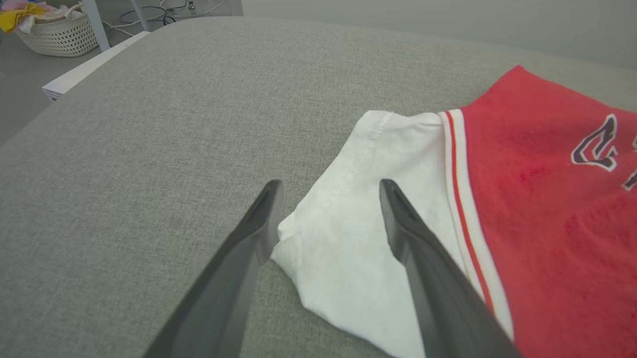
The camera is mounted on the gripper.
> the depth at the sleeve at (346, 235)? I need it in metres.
0.143 metres
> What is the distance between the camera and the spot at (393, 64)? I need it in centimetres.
25.4 centimetres
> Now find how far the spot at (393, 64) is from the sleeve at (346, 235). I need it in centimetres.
19.8 centimetres
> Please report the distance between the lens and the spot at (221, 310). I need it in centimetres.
6.3 centimetres
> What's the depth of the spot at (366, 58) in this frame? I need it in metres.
0.261 metres
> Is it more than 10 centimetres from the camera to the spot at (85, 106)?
Yep
